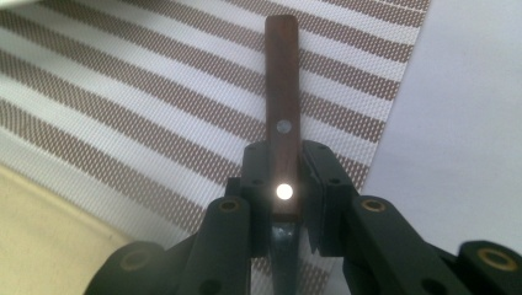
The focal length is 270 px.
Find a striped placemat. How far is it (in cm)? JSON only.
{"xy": [133, 78], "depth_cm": 13.3}
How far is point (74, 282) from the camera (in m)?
0.101
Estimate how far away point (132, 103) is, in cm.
12.8
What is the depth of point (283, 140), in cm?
9.1
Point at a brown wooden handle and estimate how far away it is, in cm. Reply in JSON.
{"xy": [281, 41], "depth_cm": 10.6}
